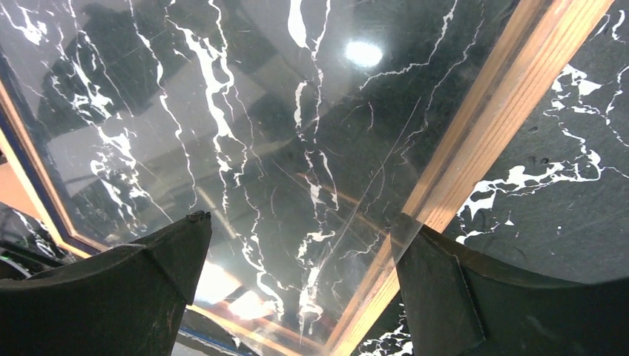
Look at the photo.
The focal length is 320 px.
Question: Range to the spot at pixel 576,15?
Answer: 0.097 m

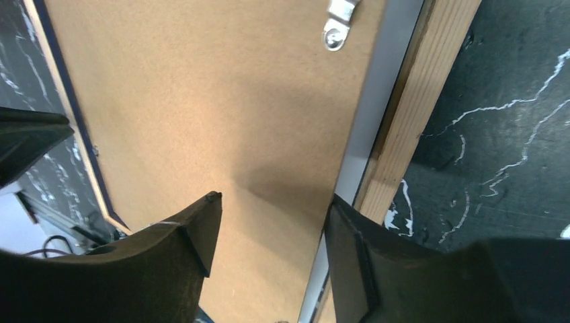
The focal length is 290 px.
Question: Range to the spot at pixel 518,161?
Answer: 0.140 m

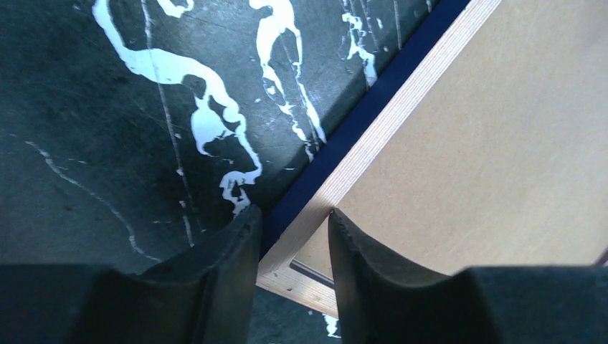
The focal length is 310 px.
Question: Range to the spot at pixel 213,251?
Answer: 0.089 m

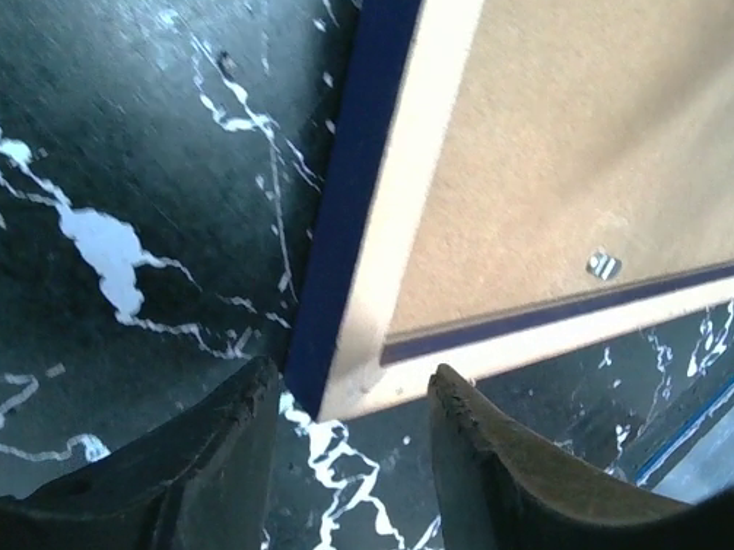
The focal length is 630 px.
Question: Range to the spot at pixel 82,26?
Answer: 0.100 m

